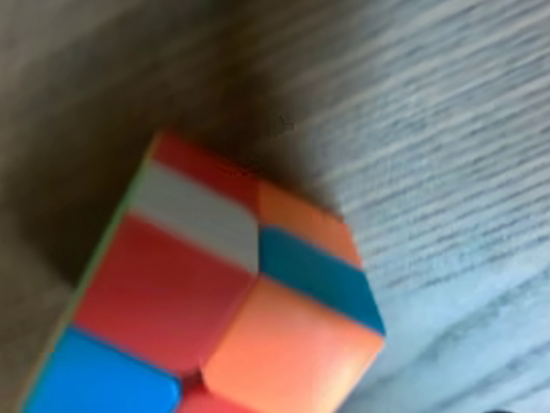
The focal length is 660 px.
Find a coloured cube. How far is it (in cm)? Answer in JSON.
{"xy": [208, 359], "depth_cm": 11.2}
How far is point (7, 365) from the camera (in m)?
0.178
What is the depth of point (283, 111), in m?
0.147
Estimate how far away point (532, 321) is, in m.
0.159
